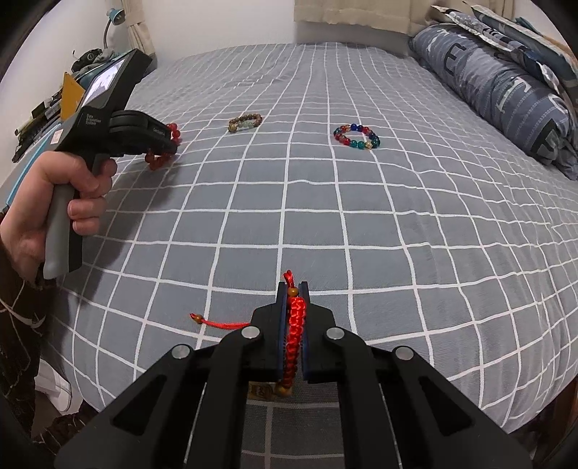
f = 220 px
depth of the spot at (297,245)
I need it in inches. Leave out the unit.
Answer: 6.6
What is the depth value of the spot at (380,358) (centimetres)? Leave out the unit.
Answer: 6.3
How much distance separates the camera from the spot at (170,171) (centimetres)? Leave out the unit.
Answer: 23.5
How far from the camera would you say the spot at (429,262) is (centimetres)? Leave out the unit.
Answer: 15.4
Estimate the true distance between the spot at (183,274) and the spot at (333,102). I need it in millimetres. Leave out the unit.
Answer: 396
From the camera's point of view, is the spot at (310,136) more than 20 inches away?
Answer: No.
